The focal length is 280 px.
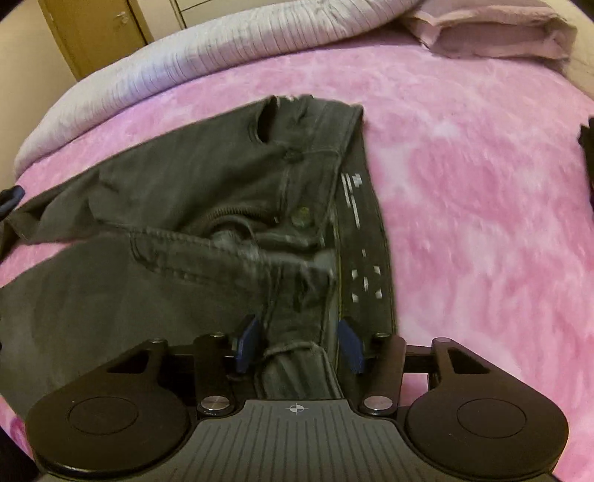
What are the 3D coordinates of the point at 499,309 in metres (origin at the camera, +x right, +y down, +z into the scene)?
(0.143, 0.038, 0.156)

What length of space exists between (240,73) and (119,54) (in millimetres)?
1832

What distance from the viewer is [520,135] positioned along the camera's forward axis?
0.256 meters

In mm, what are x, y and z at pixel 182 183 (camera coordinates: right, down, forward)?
(-121, -77, 268)

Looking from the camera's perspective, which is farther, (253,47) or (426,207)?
(253,47)

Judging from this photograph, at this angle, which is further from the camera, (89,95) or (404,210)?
(89,95)

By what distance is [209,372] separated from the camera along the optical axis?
0.239 feet

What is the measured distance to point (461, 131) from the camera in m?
0.276

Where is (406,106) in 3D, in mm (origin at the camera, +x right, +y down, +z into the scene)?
(152, -210, 325)

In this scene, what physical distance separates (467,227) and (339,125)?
0.166 metres

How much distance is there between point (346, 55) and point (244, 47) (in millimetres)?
242

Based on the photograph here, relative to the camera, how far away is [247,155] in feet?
0.874

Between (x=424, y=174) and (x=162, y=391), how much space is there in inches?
10.65

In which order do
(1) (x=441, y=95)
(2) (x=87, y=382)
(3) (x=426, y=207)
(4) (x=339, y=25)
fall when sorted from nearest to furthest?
(2) (x=87, y=382) < (3) (x=426, y=207) < (1) (x=441, y=95) < (4) (x=339, y=25)

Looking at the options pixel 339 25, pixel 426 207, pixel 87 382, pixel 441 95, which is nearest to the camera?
pixel 87 382

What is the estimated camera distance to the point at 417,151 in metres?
0.267

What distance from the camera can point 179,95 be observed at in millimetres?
525

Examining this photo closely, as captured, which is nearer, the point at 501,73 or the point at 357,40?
the point at 501,73

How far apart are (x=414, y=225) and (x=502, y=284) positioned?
88mm

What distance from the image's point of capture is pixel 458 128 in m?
0.280

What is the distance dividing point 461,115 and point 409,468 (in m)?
0.404

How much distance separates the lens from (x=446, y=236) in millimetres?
200

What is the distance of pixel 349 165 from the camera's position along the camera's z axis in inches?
9.45
